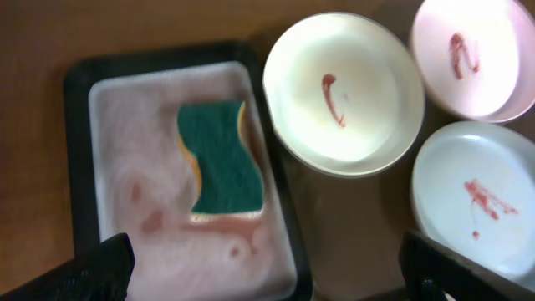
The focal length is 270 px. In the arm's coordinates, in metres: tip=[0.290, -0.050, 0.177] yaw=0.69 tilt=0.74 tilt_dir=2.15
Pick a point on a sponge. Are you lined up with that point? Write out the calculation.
Sponge: at (209, 121)
Going straight down, the gripper lands at: (248, 235)
Error right in the image ≈ -0.043 m
Error up in the image ≈ 0.107 m
Image right, in the arm's axes = (cos(yaw), sin(yaw)) = (cos(0.69), sin(0.69)) = (0.771, 0.637)
Image up, in the arm's axes = (-sin(yaw), cos(yaw)) = (-0.637, 0.771)
Move = error right · image right + error up · image up = -0.043 · (0.771, 0.637) + 0.107 · (-0.637, 0.771) = (-0.101, 0.055) m
Goal = tip + move = (0.290, -0.050) + (-0.101, 0.055) = (0.189, 0.005) m
Distance to move = √((-0.101)² + 0.055²) = 0.115 m
Lined up (within 0.02 m)? 0.115 ≥ 0.02, so no
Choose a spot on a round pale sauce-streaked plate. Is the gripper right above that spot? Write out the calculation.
Round pale sauce-streaked plate: at (337, 44)
Going straight down, the gripper lands at: (248, 235)
Error right in the image ≈ 0.099 m
Error up in the image ≈ 0.220 m
Image right, in the arm's axes = (cos(yaw), sin(yaw)) = (cos(0.69), sin(0.69)) = (0.771, 0.637)
Image up, in the arm's axes = (-sin(yaw), cos(yaw)) = (-0.637, 0.771)
Move = error right · image right + error up · image up = 0.099 · (0.771, 0.637) + 0.220 · (-0.637, 0.771) = (-0.064, 0.233) m
Goal = tip + move = (0.290, -0.050) + (-0.064, 0.233) = (0.226, 0.183) m
Distance to move = √((-0.064)² + 0.233²) = 0.242 m
Lined up (within 0.02 m)? 0.242 ≥ 0.02, so no
